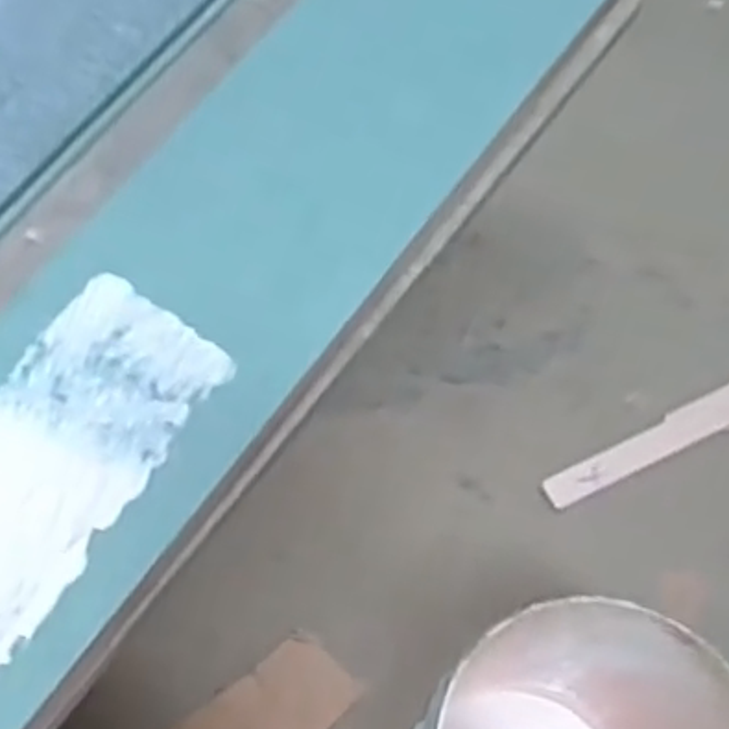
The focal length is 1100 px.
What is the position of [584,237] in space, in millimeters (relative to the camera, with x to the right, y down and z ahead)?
(310, -177, 1608)

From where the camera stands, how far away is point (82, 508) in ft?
1.796

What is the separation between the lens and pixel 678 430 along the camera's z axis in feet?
4.735

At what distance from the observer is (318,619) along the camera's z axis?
1297 mm

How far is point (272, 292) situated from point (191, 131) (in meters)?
0.122

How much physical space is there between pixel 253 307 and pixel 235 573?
0.754 metres

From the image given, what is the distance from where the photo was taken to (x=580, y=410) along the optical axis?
148.7cm

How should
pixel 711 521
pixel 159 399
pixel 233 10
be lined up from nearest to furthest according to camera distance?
1. pixel 159 399
2. pixel 233 10
3. pixel 711 521

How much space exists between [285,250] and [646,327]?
1.005 metres

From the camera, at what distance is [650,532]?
4.623 feet

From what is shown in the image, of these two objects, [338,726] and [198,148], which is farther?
[338,726]

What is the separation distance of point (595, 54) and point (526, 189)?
33.04 inches

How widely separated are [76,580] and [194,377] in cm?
12.7

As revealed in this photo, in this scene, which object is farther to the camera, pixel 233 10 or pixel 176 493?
pixel 233 10

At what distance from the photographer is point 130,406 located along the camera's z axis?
1.894 feet

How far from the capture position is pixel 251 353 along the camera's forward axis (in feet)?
1.968

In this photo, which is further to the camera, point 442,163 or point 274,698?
point 274,698

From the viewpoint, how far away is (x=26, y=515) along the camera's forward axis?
54.1cm

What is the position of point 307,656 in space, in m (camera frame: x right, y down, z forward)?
(-0.067, 0.342, 1.256)

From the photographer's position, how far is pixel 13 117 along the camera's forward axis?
2.213 ft

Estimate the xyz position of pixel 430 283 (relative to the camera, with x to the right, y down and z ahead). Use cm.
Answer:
(8.9, -10.7, 151.8)

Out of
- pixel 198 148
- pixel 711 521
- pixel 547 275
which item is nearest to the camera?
pixel 198 148

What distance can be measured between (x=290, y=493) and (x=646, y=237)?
665 millimetres
